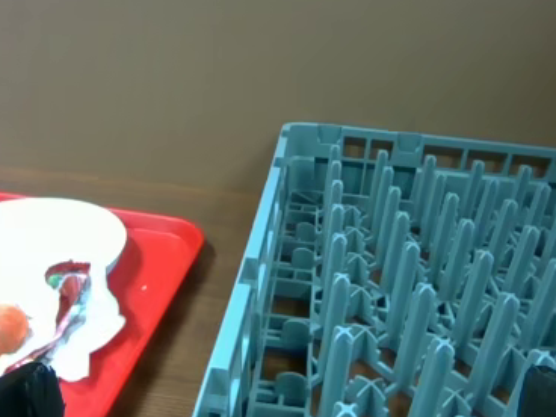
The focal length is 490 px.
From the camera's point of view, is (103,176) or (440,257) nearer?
(440,257)

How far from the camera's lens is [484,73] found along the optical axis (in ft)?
1.80

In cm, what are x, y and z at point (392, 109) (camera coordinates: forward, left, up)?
(57.7, -13.5, 11.7)

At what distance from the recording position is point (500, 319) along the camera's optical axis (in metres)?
0.30

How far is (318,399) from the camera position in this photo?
32.2cm

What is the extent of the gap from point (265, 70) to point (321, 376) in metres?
0.37

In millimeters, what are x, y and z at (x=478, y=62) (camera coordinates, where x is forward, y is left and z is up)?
(546, -226, 164)

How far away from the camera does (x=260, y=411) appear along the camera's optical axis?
0.998 ft

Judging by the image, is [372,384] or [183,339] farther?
[183,339]

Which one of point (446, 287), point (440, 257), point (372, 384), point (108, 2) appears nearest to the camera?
point (372, 384)

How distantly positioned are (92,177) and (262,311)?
40.8 cm

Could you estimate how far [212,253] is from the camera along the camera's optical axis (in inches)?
19.53

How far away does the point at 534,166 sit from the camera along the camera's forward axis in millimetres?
577

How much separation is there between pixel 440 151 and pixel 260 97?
8.85 inches

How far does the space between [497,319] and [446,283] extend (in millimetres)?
111

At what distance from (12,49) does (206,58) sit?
0.775 feet

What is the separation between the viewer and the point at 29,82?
60.6 cm

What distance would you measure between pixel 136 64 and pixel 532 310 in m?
0.49

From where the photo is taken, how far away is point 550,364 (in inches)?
13.25

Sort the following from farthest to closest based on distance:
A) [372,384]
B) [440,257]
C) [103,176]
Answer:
[103,176]
[440,257]
[372,384]

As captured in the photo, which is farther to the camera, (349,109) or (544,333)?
(349,109)

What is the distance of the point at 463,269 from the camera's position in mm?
415

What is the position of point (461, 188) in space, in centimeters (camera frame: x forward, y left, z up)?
(56.9, -21.5, 2.4)
